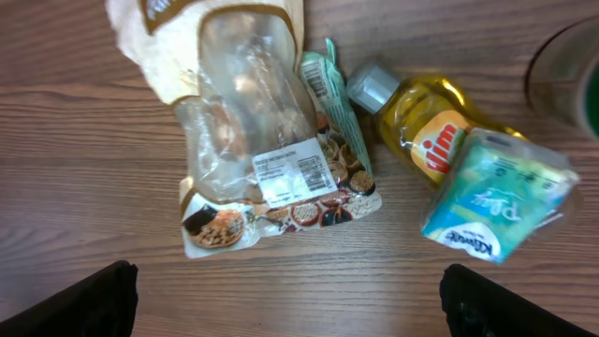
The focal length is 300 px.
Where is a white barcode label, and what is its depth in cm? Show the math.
Location: (292, 175)
Opposite edges: (258, 185), (327, 163)
Apparent size = √((327 - 258)² + (185 - 163)²) = 72 px
True size ≈ 5.0 cm
Distance from the camera = focal length × true size / apparent size = 300 × 5.0 / 72 = 20.8 cm
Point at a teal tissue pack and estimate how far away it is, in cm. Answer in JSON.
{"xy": [491, 202], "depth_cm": 17.1}
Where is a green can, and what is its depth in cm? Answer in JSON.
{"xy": [571, 76], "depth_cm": 15.9}
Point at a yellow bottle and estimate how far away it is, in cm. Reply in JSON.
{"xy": [423, 130], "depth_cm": 18.7}
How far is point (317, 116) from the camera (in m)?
0.188
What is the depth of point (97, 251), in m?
0.351
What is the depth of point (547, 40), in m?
0.193
